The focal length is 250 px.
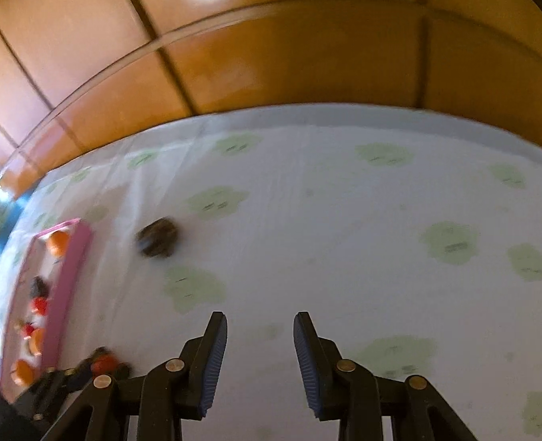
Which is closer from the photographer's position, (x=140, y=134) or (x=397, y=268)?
(x=397, y=268)

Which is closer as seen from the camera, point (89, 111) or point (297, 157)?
point (297, 157)

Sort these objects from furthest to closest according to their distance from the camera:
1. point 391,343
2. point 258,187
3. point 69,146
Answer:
point 69,146, point 258,187, point 391,343

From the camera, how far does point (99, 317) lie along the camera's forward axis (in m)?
0.20

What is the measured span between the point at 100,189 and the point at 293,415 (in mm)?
415

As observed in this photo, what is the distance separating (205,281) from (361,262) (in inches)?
5.16

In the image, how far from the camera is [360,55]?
267mm

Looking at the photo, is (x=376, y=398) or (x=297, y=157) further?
(x=297, y=157)

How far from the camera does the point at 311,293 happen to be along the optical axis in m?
0.18

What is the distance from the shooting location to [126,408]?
0.173ft

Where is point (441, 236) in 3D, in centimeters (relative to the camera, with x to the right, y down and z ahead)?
(14.9, 0.9, 17.8)

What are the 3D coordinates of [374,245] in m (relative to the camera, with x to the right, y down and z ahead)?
(0.085, 0.019, 0.189)

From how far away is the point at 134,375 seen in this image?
16.0 cm

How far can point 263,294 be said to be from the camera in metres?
0.18

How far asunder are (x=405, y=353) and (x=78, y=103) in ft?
2.24

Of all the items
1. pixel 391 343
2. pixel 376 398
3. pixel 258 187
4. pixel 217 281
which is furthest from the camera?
pixel 258 187

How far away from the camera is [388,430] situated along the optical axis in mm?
104

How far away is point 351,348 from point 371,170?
17.1 centimetres

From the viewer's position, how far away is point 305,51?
284mm

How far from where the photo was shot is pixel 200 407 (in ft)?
0.18

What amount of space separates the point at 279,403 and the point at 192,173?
0.26 metres

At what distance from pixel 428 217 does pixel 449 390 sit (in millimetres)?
148

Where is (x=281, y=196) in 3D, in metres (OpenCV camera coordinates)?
(0.010, -0.023, 0.238)
